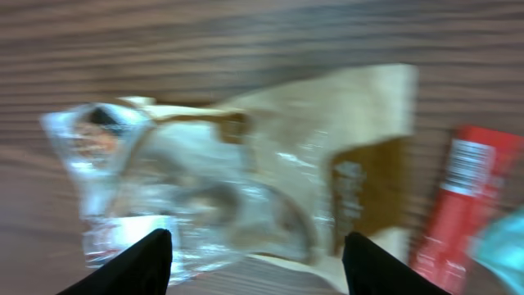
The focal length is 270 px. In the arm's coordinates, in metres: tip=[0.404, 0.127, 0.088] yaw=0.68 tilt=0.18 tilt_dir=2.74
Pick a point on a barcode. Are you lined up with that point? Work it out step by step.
Barcode: pixel (472, 154)
Going straight down, the gripper lands at: (271, 160)
Offset right in the picture ≈ 0.128 m
Offset up in the picture ≈ 0.010 m
Picture right, in the arm's axes = (cos(yaw), sin(yaw)) = (cos(0.68), sin(0.68)) = (0.778, 0.629)
Picture up, in the arm's axes = (-sin(yaw), cos(yaw)) = (-0.629, 0.778)
Move = offset right × picture right + offset up × picture up = 0.128 × (0.778, 0.629) + 0.010 × (-0.629, 0.778) = (0.093, 0.088) m
Goal = tip + move = (0.404, 0.127) + (0.093, 0.088) = (0.497, 0.215) m
Distance to move = √(0.093² + 0.088²) = 0.128 m
Lined up (within 0.02 m)? 0.128 ≥ 0.02, so no
